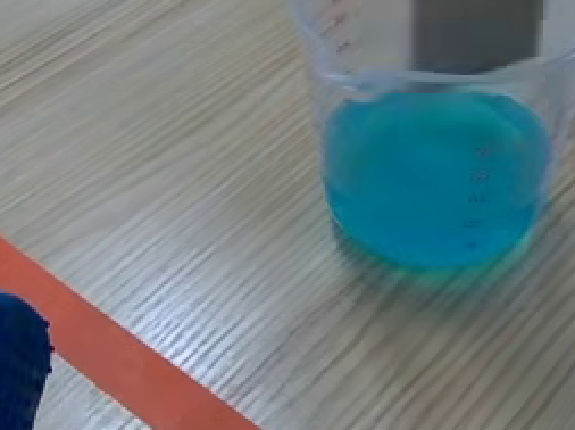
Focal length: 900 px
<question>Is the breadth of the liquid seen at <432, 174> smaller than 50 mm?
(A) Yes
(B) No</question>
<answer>B</answer>
